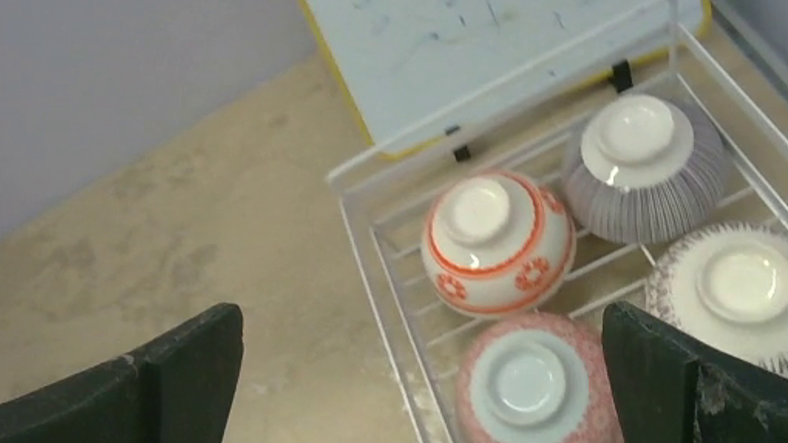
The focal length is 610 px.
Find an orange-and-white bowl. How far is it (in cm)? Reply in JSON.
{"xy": [499, 243], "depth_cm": 39.3}
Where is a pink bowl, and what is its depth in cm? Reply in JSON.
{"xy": [536, 417], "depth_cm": 33.4}
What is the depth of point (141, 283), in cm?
62.9
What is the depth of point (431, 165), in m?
0.556
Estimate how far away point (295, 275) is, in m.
0.562
